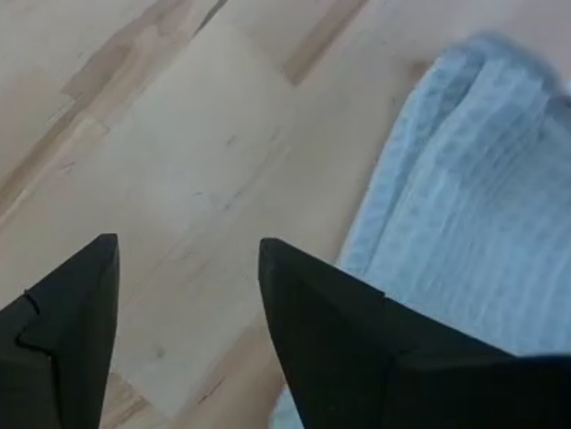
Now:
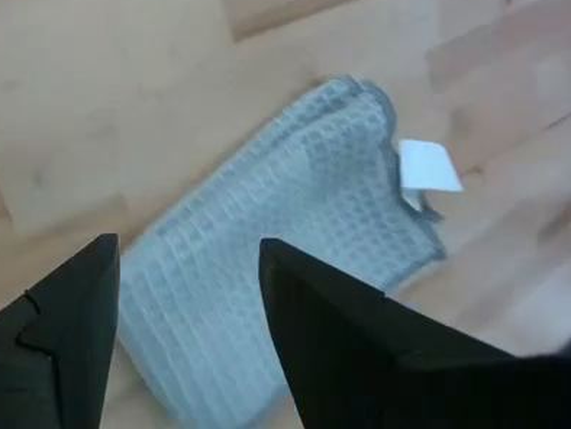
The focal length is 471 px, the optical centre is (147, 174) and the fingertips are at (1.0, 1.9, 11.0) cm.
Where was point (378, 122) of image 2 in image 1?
[533, 90]
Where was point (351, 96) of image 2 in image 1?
[473, 66]
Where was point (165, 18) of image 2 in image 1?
[206, 109]
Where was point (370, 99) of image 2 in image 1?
[503, 67]
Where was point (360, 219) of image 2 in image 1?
[563, 206]
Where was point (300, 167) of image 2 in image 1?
[451, 191]
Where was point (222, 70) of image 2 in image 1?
[298, 123]
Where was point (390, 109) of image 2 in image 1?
[537, 62]
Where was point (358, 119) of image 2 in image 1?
[501, 101]
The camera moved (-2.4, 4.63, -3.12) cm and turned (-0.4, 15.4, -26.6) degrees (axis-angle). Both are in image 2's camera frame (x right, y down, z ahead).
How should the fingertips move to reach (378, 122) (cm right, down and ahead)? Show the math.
Match in image 1: (533, 90)
Lens distortion: small
With the camera's turn undone = (533, 90) rotated by (0.4, -15.4, 26.6) degrees = (357, 227)
Parallax in y = 227 − 122 = 105 px
Pixels from centre = 227 − 174 = 53 px
Depth = (focal length × move down − pixels from centre × move ahead) / parallax = (471 × 4.63 − 53 × (-3.12)) / 105 = (2180.73 − (-165.36)) / 105 = 2346.09 / 105 = 22.3 cm
Right of the camera ≈ 11.1 cm
Down from the camera ≈ -2.5 cm
Offset = (right, down, depth) − fingertips = (11.1, -2.5, 22.3) − (1.0, 1.9, 11.0) = (10.1, -4.4, 11.3) cm
Would the fingertips close on that exact spot? no
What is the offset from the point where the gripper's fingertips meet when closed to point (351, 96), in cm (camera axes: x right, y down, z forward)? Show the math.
Match in image 1: (473, 66)
Lens distortion: small
With the camera's turn undone = (473, 66) rotated by (0.4, -15.4, 26.6) degrees = (327, 187)
Parallax in y = 187 − 96 = 91 px
Pixels from centre = 187 − 174 = 13 px
Depth = (focal length × move down − pixels from centre × move ahead) / parallax = (471 × 4.63 − 13 × (-3.12)) / 91 = (2180.73 − (-40.56)) / 91 = 2221.29 / 91 = 24.4 cm
Right of the camera = (x − centre x) × depth / focal length = (351 − 147) × 24.4 / 471 = 10.6 cm
Down from the camera = (y − centre y) × depth / focal length = (96 − 174) × 24.4 / 471 = -4.0 cm
Offset = (right, down, depth) − fingertips = (10.6, -4.0, 24.4) − (1.0, 1.9, 11.0) = (9.6, -5.9, 13.4) cm
Would the fingertips close on that exact spot? no
